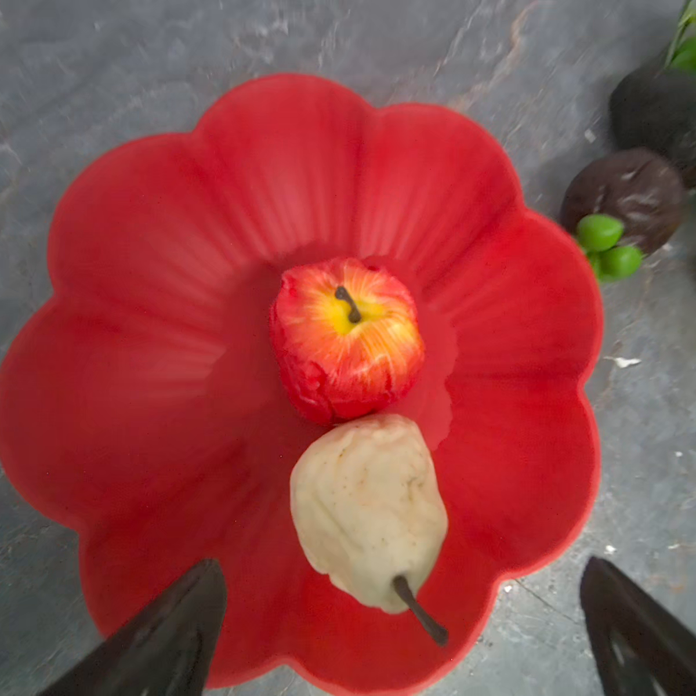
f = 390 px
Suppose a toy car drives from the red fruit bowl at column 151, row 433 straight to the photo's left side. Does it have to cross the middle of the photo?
No
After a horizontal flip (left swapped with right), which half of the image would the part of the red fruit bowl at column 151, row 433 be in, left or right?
Right
